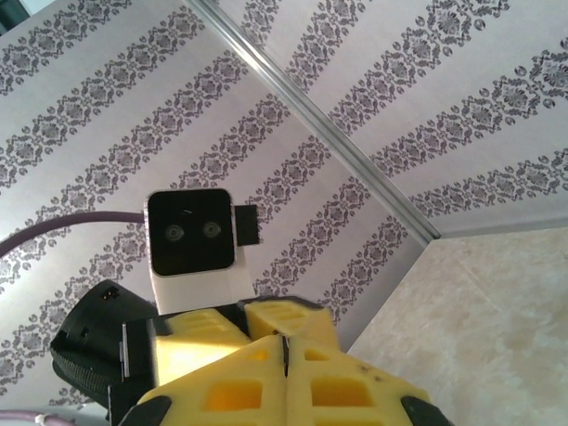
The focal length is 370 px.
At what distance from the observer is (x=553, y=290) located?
46.5 cm

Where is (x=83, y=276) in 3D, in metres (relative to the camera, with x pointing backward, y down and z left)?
(-0.705, 0.123, 0.390)

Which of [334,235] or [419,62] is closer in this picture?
[419,62]

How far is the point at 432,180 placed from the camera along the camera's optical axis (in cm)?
74.1

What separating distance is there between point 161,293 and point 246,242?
4.9cm

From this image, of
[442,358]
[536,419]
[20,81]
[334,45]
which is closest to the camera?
[536,419]

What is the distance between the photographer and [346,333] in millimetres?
805

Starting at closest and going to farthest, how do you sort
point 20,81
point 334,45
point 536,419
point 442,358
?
point 536,419, point 442,358, point 334,45, point 20,81

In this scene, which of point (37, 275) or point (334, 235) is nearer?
point (37, 275)

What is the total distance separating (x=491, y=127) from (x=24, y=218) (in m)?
0.832

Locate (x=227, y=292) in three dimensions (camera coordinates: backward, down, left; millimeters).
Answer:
(-186, 41, 29)

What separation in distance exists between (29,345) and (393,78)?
0.811 m

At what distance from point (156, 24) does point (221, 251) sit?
785 mm

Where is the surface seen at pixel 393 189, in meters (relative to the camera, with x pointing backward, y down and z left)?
(-0.858, -0.054, -0.256)

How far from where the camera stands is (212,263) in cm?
18.5

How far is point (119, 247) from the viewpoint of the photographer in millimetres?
727

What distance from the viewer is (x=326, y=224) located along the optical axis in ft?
2.750

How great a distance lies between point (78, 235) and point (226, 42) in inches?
20.61

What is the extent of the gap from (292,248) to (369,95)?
1.163 feet

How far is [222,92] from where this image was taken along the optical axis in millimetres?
816

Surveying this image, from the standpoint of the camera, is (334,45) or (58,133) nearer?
(334,45)

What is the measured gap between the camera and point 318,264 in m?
0.822

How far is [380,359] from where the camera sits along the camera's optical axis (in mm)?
645
